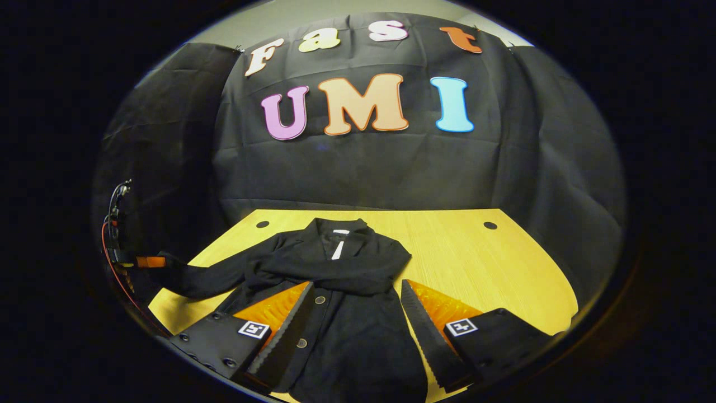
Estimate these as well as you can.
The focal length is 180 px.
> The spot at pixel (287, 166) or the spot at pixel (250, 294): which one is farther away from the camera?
The spot at pixel (287, 166) is the more distant one.
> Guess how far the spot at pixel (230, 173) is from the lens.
Looks like 0.912 m.
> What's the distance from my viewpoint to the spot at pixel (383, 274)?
It's about 0.358 m away.
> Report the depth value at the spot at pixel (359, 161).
It's 0.752 m away.
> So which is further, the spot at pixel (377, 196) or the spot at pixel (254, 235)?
The spot at pixel (377, 196) is further.
